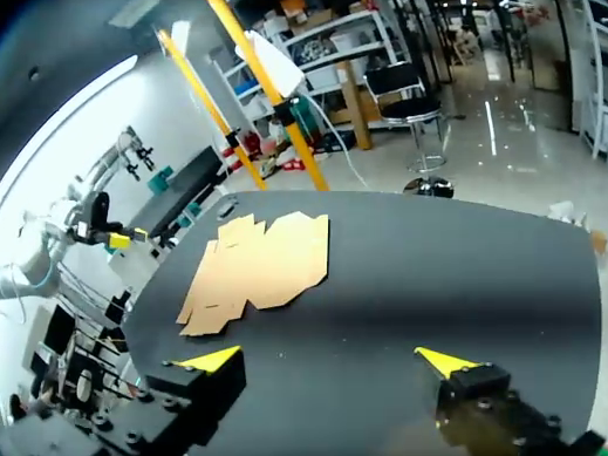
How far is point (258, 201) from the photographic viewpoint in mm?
806

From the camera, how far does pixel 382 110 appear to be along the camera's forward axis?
134.0 cm

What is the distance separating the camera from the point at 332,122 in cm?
291.4

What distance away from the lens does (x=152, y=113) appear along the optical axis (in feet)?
8.686

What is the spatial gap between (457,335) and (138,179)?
2.507 meters

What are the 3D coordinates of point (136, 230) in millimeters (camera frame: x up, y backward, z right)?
(7, -461, -378)

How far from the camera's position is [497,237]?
333 millimetres

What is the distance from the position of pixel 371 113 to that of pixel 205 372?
2853 mm

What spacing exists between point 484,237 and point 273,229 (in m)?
0.485

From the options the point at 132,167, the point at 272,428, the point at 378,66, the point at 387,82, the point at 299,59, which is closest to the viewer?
the point at 272,428

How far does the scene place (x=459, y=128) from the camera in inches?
82.04

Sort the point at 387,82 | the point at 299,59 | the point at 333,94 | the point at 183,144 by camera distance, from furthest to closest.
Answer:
the point at 183,144, the point at 333,94, the point at 299,59, the point at 387,82

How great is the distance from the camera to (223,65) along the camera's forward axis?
301.1 centimetres

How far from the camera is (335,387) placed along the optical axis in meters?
0.286

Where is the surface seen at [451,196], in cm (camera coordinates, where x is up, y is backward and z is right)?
(24.6, -147.1, 100.7)

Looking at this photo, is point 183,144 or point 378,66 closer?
point 378,66

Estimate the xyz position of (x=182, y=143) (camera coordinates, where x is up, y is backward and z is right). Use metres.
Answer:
(1.234, -3.052, -1.738)

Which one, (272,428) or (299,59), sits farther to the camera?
(299,59)

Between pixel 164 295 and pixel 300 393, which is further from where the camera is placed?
pixel 164 295

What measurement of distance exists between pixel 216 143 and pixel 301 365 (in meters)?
3.726

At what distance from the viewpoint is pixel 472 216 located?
390mm

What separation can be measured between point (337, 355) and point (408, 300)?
0.135 meters

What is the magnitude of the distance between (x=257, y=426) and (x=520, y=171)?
215.6 centimetres
